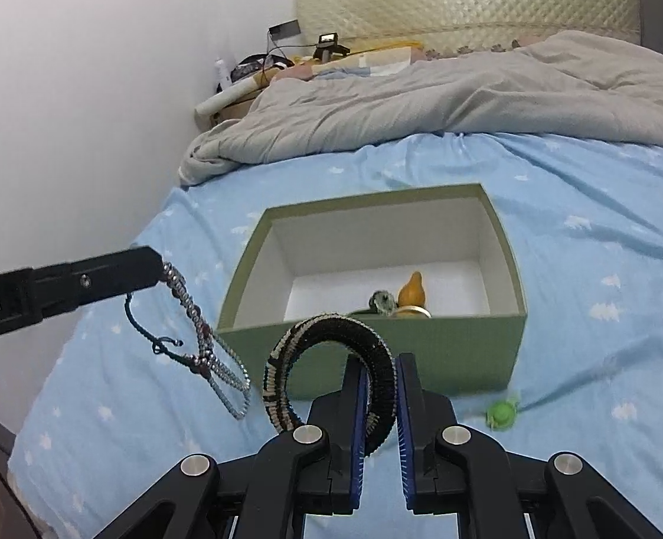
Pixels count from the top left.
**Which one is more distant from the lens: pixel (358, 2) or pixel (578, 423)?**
Pixel (358, 2) is the farther one.

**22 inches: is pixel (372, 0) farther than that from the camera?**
yes

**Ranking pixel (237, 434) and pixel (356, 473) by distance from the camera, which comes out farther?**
I'd go with pixel (237, 434).

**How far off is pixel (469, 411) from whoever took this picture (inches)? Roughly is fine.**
It's about 11 inches away.

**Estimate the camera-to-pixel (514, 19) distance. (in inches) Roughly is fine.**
Somewhere near 48 inches.

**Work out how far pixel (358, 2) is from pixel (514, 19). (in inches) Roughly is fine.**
I get 29 inches.

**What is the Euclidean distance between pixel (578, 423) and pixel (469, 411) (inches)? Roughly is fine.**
It comes to 4 inches.

